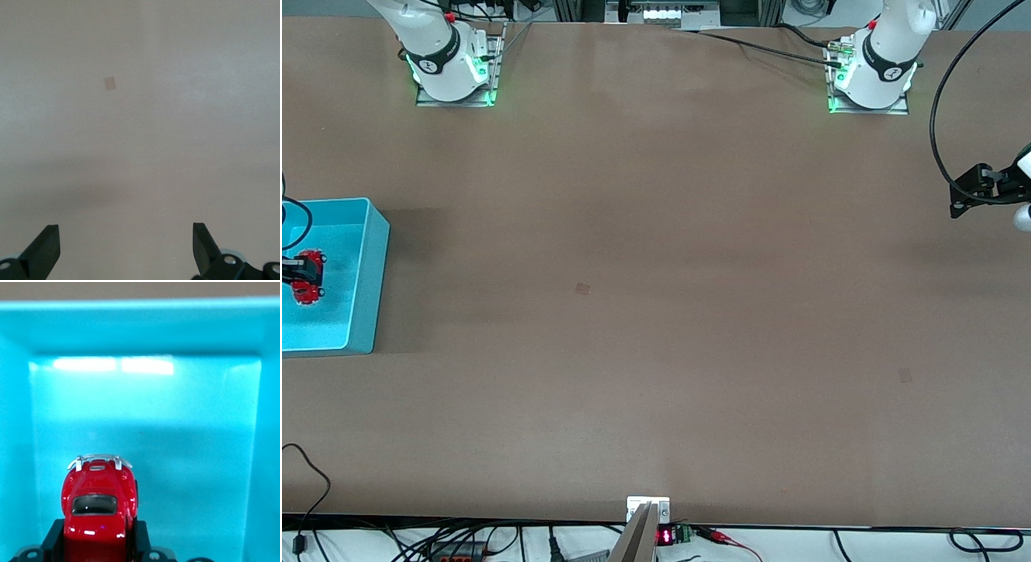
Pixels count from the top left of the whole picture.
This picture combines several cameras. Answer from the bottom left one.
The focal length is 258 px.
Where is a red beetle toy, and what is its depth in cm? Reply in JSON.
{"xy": [97, 531], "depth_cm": 12.8}
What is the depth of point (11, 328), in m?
0.17
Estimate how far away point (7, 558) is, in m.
0.22
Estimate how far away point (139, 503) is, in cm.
26.6
